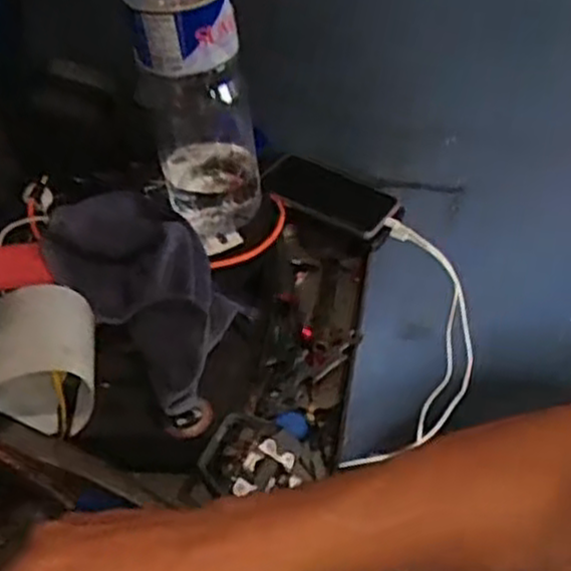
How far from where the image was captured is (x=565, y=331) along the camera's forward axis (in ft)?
3.422

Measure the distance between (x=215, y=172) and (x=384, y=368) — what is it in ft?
1.581

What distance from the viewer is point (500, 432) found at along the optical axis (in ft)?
1.332

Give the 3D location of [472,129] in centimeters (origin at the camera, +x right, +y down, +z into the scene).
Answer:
(20.9, -17.4, 85.7)

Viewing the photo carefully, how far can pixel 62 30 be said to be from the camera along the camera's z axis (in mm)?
732

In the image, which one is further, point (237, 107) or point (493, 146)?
point (493, 146)

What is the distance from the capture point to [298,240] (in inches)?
34.31

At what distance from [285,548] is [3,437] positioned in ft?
0.883

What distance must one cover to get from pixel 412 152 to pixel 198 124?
11.18 inches

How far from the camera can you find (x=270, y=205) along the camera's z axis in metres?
0.825

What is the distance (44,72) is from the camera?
75.9cm

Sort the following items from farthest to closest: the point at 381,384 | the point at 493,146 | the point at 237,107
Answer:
the point at 381,384
the point at 493,146
the point at 237,107

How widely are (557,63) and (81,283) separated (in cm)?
50.1

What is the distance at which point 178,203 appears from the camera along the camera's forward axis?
0.774 metres

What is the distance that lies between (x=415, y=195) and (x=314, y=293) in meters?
0.214

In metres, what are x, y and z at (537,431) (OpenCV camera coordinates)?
(0.128, 0.074, 0.398)

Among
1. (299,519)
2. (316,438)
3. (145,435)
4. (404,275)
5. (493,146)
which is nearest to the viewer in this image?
(299,519)

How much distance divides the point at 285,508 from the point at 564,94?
579 millimetres

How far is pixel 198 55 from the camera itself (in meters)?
0.644

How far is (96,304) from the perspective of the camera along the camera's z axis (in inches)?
27.49

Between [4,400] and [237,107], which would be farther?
[237,107]

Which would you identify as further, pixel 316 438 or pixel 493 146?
pixel 493 146

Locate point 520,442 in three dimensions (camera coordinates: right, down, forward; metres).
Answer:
(0.119, 0.079, 0.396)
